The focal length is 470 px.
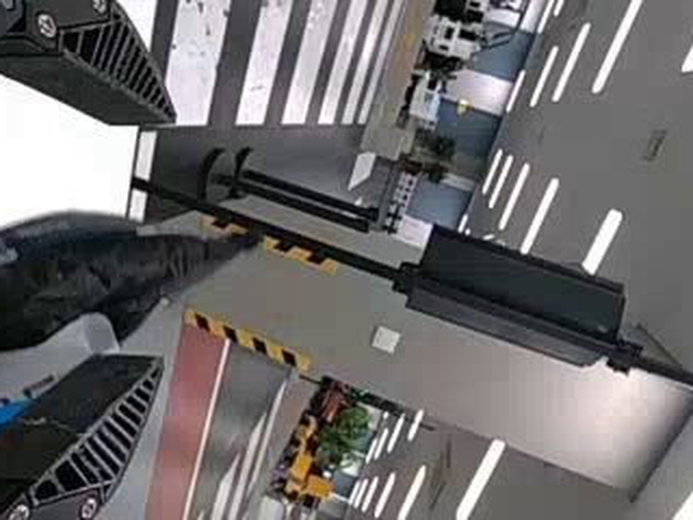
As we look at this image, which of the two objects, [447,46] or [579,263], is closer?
[579,263]

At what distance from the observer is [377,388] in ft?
8.467

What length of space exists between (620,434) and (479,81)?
38.462 feet

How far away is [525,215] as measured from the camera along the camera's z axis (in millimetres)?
6820

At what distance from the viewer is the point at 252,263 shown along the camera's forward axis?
8.358 ft

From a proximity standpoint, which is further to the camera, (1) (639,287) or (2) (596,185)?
(2) (596,185)

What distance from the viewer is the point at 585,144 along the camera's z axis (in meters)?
5.439

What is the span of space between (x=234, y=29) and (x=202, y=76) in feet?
1.036

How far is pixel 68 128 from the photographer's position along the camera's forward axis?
18.36 inches

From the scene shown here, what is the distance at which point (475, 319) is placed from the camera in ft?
5.678

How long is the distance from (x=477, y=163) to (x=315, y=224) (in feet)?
36.214

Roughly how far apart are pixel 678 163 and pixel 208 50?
3178mm

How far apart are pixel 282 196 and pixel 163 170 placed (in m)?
0.644

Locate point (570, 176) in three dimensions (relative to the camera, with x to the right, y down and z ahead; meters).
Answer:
(2.648, -0.988, 5.522)

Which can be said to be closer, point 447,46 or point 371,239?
point 371,239

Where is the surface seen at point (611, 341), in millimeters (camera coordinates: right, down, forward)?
(895, 274, 1576)

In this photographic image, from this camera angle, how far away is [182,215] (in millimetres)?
2326

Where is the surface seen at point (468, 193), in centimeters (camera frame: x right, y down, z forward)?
(342.2, -185.4, 1313.0)

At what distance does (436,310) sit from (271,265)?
3.545 feet

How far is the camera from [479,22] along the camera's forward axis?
8929mm

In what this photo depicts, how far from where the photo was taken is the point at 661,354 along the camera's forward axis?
2.612 m

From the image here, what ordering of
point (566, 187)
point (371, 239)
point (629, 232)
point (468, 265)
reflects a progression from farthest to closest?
point (566, 187) > point (629, 232) > point (371, 239) > point (468, 265)

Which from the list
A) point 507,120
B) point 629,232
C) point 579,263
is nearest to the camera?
point 629,232
